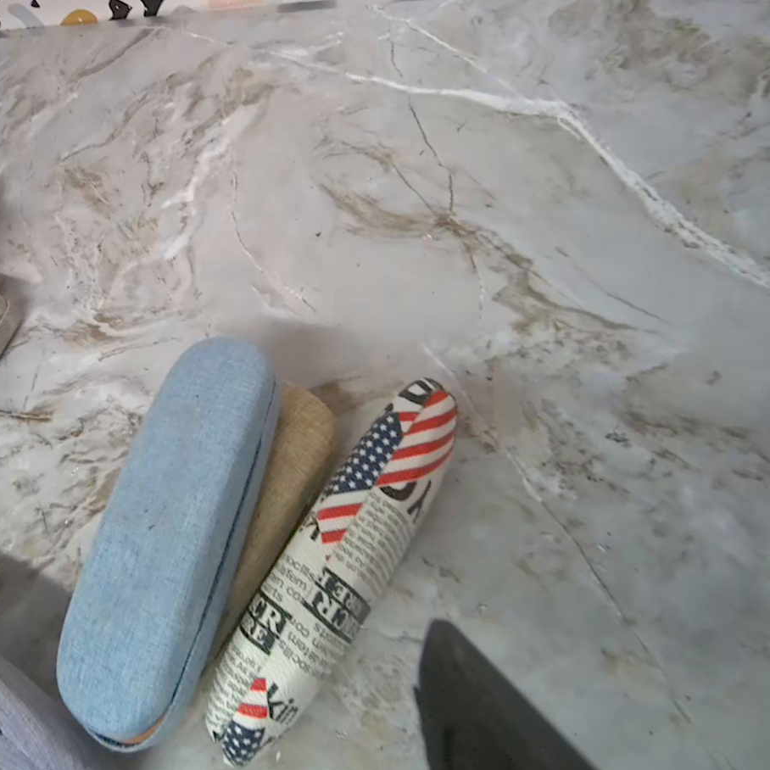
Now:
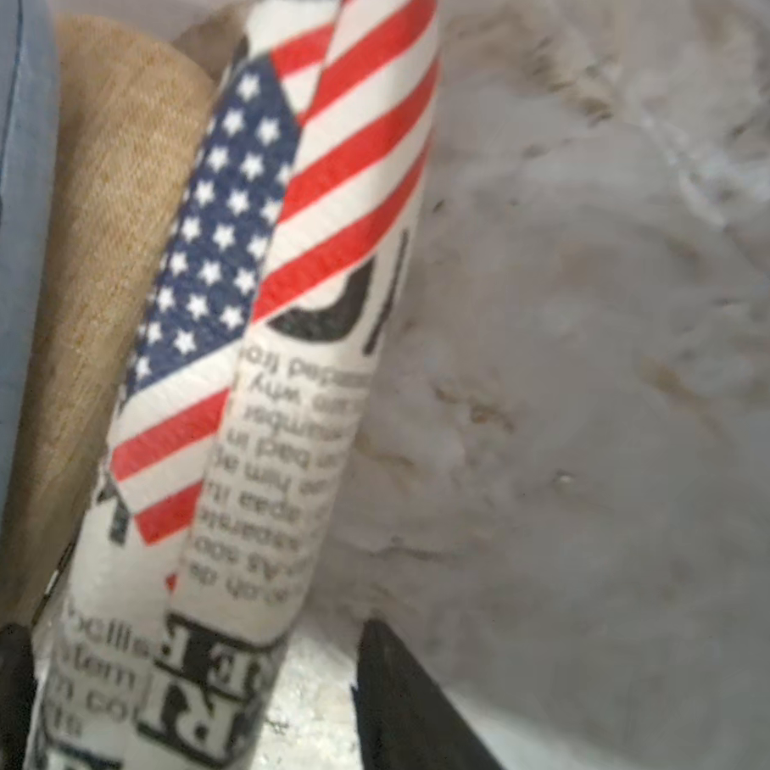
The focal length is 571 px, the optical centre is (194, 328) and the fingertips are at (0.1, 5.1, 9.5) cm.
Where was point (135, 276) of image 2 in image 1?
[298, 481]
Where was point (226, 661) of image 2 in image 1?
[338, 591]
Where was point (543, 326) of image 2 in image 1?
[471, 535]
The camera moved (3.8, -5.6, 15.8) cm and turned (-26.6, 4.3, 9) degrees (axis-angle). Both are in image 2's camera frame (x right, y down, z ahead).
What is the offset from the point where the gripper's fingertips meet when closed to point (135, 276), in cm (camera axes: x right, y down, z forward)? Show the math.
In image 1: (298, 481)
Lens distortion: small
Corrected for the turn = (298, 481) rotated by (26.6, -4.3, -9) degrees = (254, 197)
Shift in x = 254 - 135 = 119 px
Pixels from centre = 254 - 194 = 60 px
Depth = (focal length · move right - pixels from centre · move ahead) / shift = (571 · 3.8 - 60 · 15.8) / 119 = (2169.8 - 948) / 119 = 1221.8 / 119 = 10.3 cm
Right of the camera = (x - centre x) · depth / focal length = (135 - 194) · 10.3 / 571 = -1.1 cm
Down from the camera = (y - centre y) · depth / focal length = (276 - 328) · 10.3 / 571 = -0.9 cm
Offset = (right, down, depth) - fingertips = (-1.1, -0.9, 10.3) - (0.1, 5.1, 9.5) = (-1.2, -6.0, 0.8) cm
Between the fingers? no
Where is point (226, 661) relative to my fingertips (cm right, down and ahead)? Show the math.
In image 1: (338, 591)
Lens distortion: small, but non-square pixels can throw off triangulation
Estimated depth ≈ 6.4 cm
Right of the camera ≈ 0.4 cm
Down from the camera ≈ 3.5 cm
Offset = (right, down, depth) - fingertips = (0.4, 3.5, 6.4) - (0.1, 5.1, 9.5) = (0.3, -1.6, -3.1) cm
Between the fingers? no
